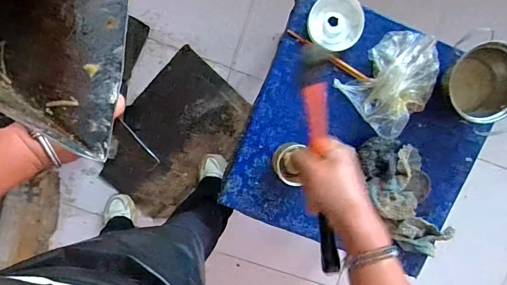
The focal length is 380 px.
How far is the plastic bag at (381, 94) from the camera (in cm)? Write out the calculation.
Edge pixels: (356, 111), (436, 40)
Real size ~ 21.8 cm
Size in pixels = sqrt((436 - 356)**2 + (111 - 40)**2) = 107 px
Depth = focal length * real size / size in pixels = 380 * 21.8 / 107 = 77.4 cm
